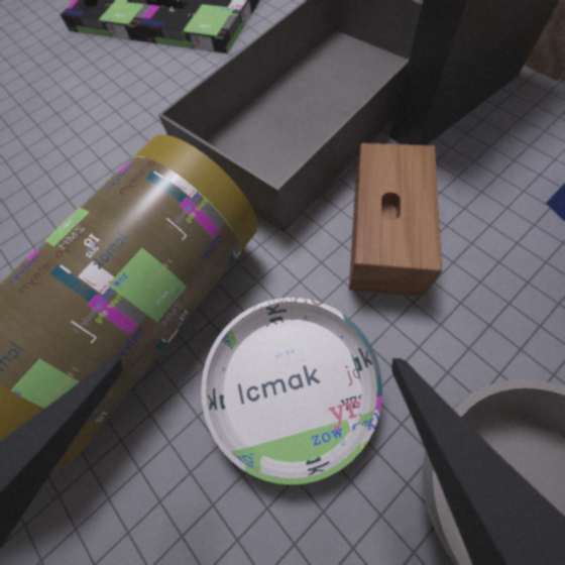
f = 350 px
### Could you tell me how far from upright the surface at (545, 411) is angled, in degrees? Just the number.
12

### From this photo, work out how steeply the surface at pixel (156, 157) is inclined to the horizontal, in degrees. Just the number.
6

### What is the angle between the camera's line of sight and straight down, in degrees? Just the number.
25

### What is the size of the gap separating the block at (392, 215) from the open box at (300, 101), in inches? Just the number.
0.4

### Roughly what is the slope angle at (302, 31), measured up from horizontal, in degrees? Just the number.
90

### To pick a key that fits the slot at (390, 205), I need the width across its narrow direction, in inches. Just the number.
0.4

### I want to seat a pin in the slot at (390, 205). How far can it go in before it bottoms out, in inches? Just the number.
0.4

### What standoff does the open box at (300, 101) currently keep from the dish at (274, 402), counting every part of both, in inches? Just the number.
1.9

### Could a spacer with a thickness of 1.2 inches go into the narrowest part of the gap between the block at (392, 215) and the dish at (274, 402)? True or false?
false

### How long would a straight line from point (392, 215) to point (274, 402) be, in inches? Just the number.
4.4

